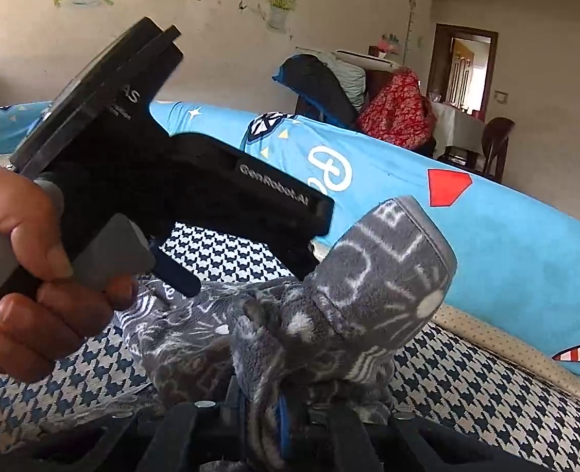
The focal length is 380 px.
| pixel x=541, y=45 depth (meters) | 3.17 |
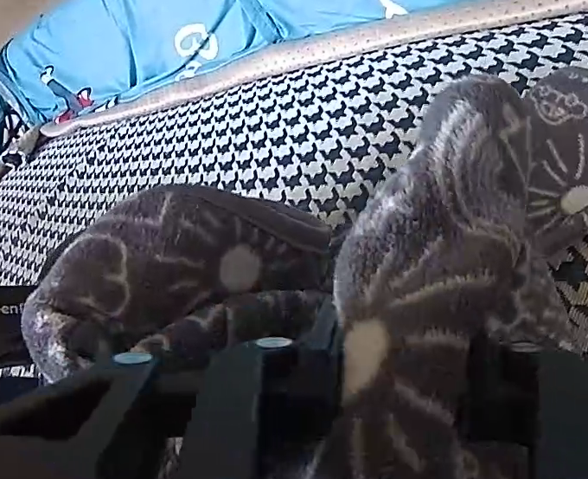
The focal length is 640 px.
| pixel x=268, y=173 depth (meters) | 0.47 |
